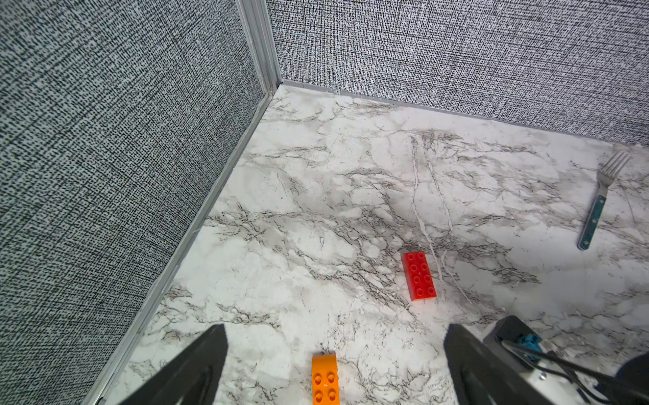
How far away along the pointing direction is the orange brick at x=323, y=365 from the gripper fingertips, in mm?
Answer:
About 105 millimeters
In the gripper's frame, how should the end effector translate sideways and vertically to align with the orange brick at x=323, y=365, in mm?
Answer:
Left 10 millimeters, down 203 millimeters
